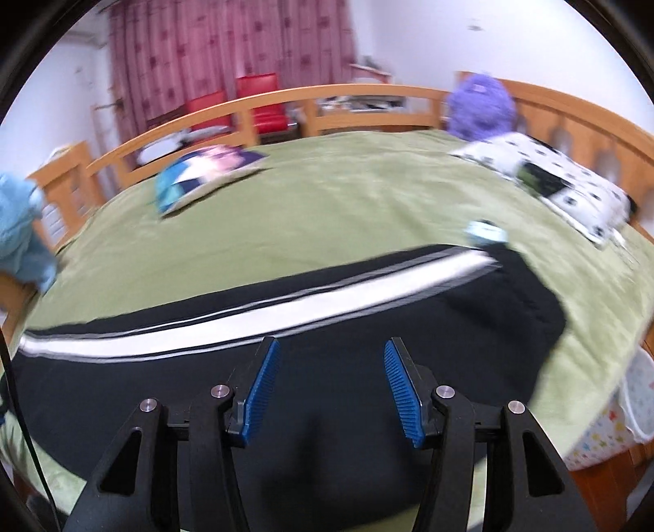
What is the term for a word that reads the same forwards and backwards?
Such a word is called a palindrome.
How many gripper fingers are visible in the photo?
Two gripper fingers.
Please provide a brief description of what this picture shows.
A two-fingered gripper is positioned above a bed on which a dark garment with a white stripe lies, with pillows and a wooden bed frame visible around it.
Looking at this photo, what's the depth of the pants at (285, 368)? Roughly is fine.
around 22 centimetres
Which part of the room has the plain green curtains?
The curtains are reddish-pink and patterned.
